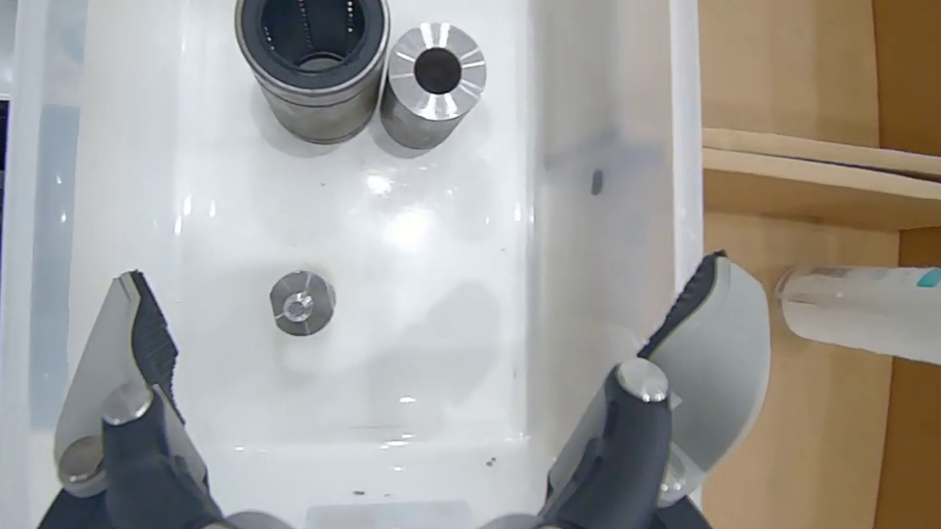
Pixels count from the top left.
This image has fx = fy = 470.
> Hey, how wide's the small plug, in m?
0.023 m
> Work out how far the small plug at (303,306) is from the black bearing at (314,39). [m]
0.109 m
